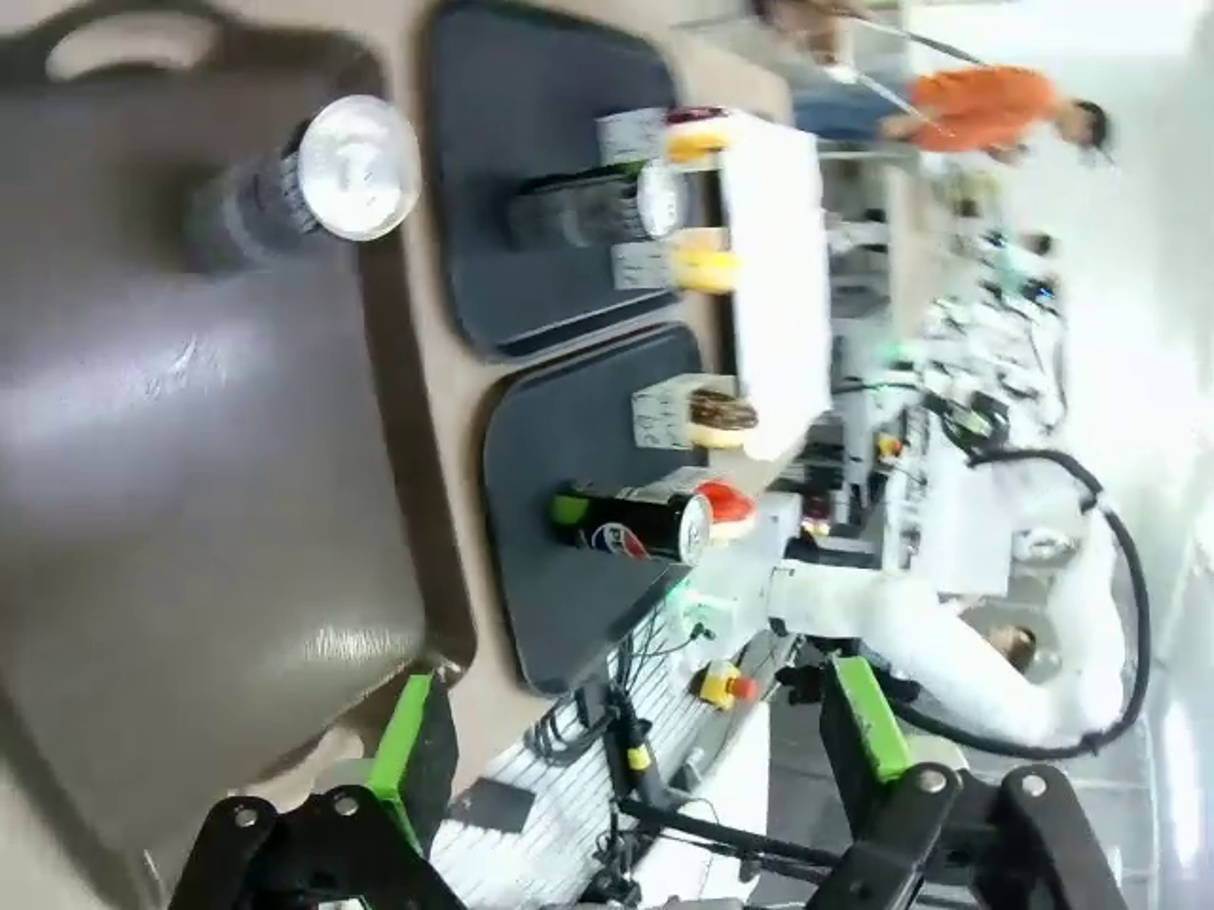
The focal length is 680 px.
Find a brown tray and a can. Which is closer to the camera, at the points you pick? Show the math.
Brown tray: pixel (224, 507), depth ≈ 29.5 cm
Can: pixel (634, 522), depth ≈ 48.6 cm
Comparison: 29.5 < 48.6
Answer: brown tray
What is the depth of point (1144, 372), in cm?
315.0
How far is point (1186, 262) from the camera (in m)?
2.753
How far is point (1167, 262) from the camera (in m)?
2.827
